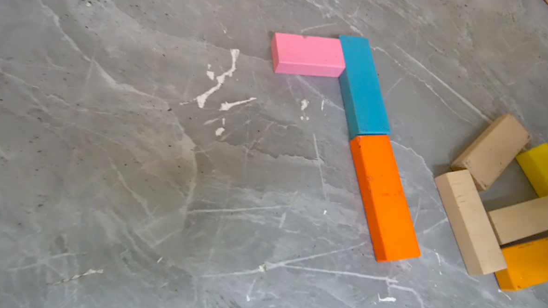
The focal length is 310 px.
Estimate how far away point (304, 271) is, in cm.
21.1
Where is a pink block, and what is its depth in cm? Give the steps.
Location: (311, 55)
Edges: (307, 74), (310, 36)
Size in the image = sqrt((310 - 307)^2 + (74 - 36)^2) = 38 px
Physical size: about 3.1 cm
Distance from the camera = focal length * physical size / size in the image = 310 * 3.1 / 38 = 25.3 cm
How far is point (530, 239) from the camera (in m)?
0.265
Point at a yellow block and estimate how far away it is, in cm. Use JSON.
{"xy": [541, 166], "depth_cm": 28.5}
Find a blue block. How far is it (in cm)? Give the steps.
Location: (361, 92)
Edges: (350, 36), (370, 134)
Size in the image = sqrt((370 - 350)^2 + (134 - 36)^2) = 100 px
Physical size: about 8.9 cm
Distance from the camera = focal length * physical size / size in the image = 310 * 8.9 / 100 = 27.6 cm
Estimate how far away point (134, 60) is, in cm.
23.2
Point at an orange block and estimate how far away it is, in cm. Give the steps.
Location: (389, 220)
Edges: (363, 202), (404, 192)
Size in the image = sqrt((404 - 363)^2 + (202 - 192)^2) = 42 px
Physical size: about 3.2 cm
Distance from the camera = focal length * physical size / size in the image = 310 * 3.2 / 42 = 23.6 cm
